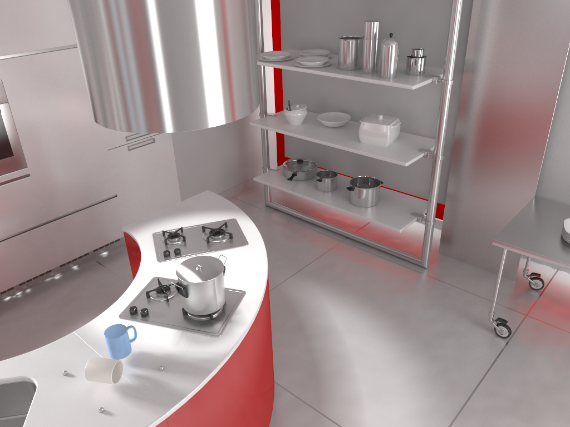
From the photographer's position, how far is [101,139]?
3.75 meters

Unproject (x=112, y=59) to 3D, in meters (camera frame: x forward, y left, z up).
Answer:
(1.58, 0.55, 0.50)

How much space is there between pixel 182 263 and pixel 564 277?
2.98 meters

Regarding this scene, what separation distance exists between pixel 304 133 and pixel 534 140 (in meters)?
1.61

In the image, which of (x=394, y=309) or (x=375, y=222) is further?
(x=375, y=222)

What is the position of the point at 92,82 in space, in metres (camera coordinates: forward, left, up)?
(1.69, 0.66, 0.45)

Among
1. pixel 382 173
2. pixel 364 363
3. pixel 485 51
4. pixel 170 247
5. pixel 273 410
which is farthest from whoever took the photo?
pixel 382 173

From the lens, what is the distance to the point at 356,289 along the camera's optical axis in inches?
141

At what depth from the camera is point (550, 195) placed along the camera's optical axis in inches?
129

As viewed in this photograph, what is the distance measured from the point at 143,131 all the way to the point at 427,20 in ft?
8.16

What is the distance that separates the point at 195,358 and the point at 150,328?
0.88 ft

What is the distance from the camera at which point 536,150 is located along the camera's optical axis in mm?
3166

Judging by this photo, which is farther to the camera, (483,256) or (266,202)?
(266,202)

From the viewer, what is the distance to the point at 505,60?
122 inches

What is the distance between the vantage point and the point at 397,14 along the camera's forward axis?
11.6 ft

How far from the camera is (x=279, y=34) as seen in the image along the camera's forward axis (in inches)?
185

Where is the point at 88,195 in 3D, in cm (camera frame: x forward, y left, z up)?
(381, 152, 14)

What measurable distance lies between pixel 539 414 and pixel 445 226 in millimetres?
1574

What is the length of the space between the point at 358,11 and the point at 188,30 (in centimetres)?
252

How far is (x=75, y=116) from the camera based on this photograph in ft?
11.6

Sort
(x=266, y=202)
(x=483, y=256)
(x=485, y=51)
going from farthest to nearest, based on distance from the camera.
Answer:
(x=266, y=202)
(x=483, y=256)
(x=485, y=51)

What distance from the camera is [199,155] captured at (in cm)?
453

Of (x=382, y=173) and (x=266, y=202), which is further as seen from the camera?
(x=266, y=202)
